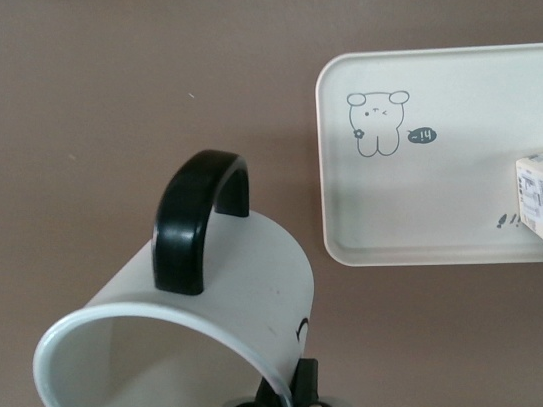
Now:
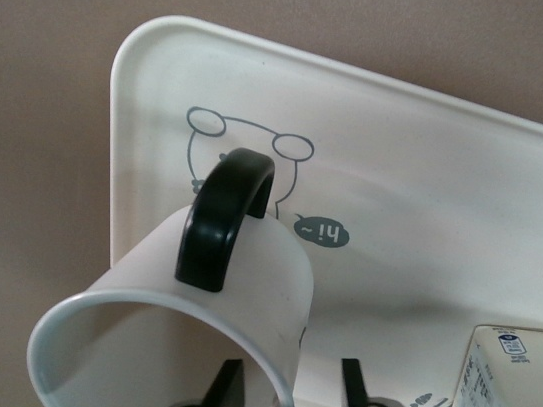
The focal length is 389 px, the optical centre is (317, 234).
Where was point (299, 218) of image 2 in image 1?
[409, 132]
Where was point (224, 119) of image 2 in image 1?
[364, 95]
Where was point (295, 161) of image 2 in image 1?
[401, 103]
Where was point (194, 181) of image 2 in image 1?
[354, 131]
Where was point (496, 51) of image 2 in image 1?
[478, 23]
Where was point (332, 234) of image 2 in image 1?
[427, 135]
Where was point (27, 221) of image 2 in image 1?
[269, 185]
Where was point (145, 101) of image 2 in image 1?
[326, 99]
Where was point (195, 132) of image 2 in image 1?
[351, 106]
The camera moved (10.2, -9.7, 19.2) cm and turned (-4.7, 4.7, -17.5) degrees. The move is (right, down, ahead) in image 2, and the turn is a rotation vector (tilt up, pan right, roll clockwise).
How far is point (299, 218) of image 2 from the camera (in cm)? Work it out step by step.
Same point in image 1: (409, 132)
Lens distortion: small
With the camera's turn undone = (409, 132) rotated by (4.7, -4.7, 17.5) degrees = (409, 128)
Parallax in x = 409 - 299 = 110 px
Pixels from centre = 409 - 317 = 92 px
Depth = (focal length * move right - pixels from centre * move ahead) / parallax = (389 * 10.2 - 92 * 19.2) / 110 = (3967.8 - 1766.4) / 110 = 2201.4 / 110 = 20.0 cm
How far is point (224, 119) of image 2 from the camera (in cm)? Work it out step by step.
Same point in image 1: (364, 95)
Lens distortion: small
With the camera's turn undone = (364, 95) rotated by (4.7, -4.7, 17.5) degrees = (379, 77)
Parallax in x = 379 - 224 = 155 px
Pixels from centre = 379 - 317 = 62 px
Depth = (focal length * move right - pixels from centre * move ahead) / parallax = (389 * 10.2 - 62 * 19.2) / 155 = (3967.8 - 1190.4) / 155 = 2777.4 / 155 = 17.9 cm
